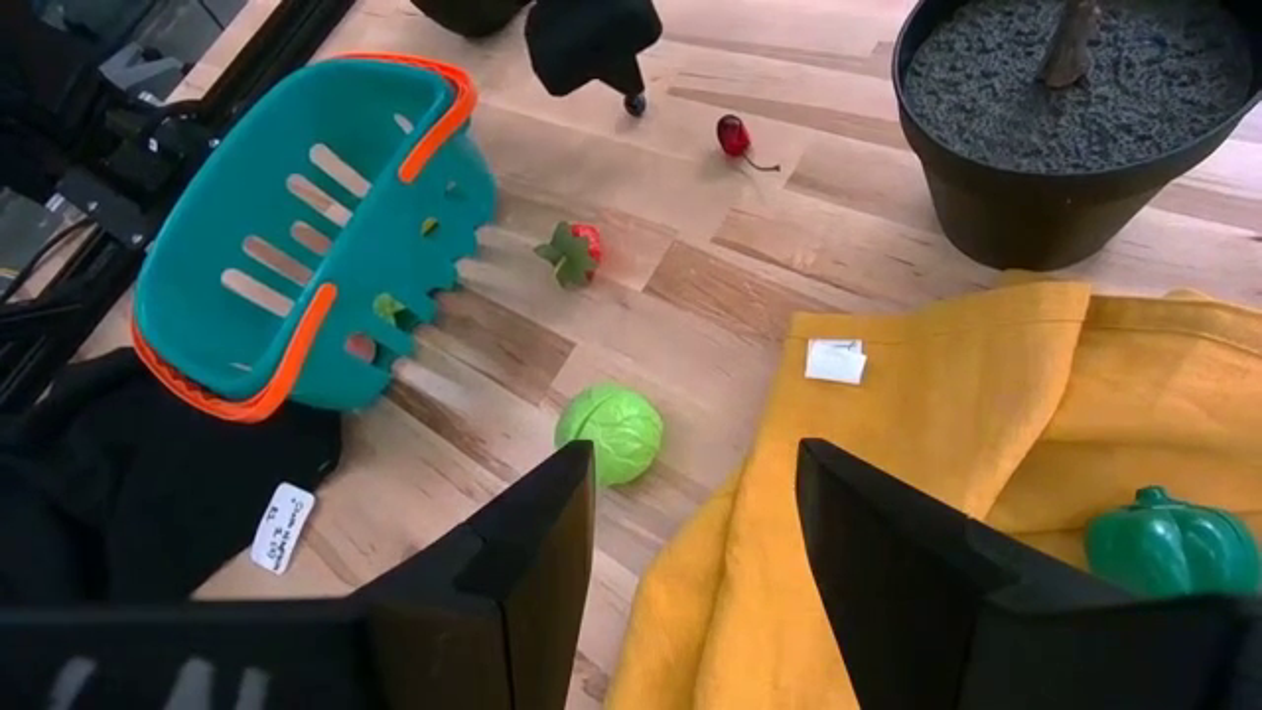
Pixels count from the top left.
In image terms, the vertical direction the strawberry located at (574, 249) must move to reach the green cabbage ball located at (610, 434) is down.
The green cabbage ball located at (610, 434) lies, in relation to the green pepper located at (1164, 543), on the left side of it in the image.
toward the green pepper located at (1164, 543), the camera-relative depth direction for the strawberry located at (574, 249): closer
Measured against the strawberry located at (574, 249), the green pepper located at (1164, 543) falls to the right in the image.
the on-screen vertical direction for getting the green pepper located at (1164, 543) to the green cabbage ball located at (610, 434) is up
